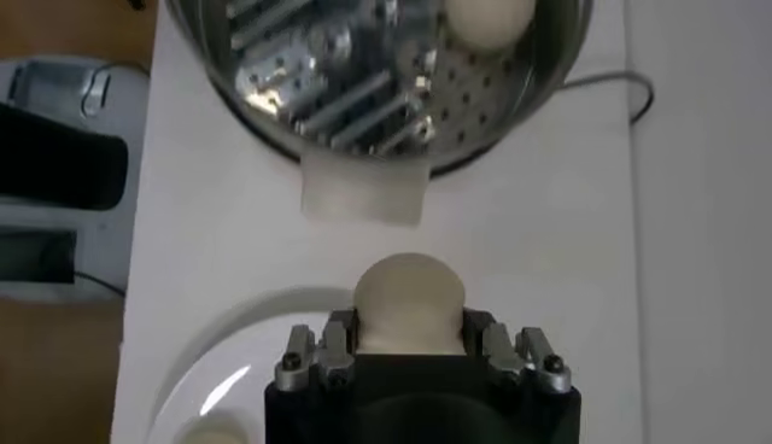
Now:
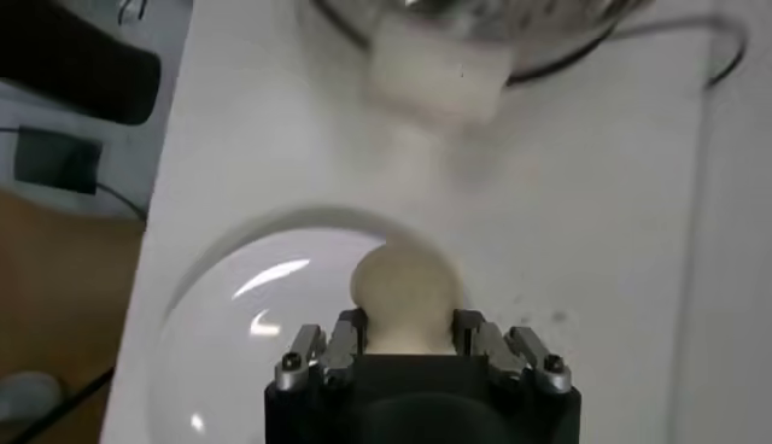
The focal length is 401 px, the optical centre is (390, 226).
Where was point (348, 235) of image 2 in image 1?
[316, 318]
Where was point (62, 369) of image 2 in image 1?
out of view
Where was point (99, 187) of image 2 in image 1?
[77, 275]
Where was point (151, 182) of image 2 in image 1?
[129, 263]
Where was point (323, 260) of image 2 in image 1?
hidden
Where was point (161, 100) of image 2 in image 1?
[130, 182]
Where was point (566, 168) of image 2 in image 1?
[514, 220]
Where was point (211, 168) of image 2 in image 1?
[180, 270]
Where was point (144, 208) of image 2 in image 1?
[125, 288]
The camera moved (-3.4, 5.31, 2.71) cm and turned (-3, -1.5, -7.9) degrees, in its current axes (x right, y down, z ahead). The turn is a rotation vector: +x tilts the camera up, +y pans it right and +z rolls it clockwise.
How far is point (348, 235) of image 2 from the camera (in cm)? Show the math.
Match in image 1: (316, 318)
Lens distortion: small
Corrected for the turn = (316, 318) rotated by (3, 1.5, 7.9) degrees = (317, 286)
Disparity in y = 286 − 235 = 51 px
Pixels from centre = 286 − 226 = 60 px
Depth = (focal length × move down − pixels from centre × move ahead) ÷ disparity = (401 × 5.31 − 60 × 2.71) ÷ 51 = (2129.31 − 162.6) ÷ 51 = 1966.71 ÷ 51 = 38.6 cm
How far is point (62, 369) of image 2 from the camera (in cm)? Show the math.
Match in image 1: out of view, so can't triangulate
Depth ≈ 108.4 cm
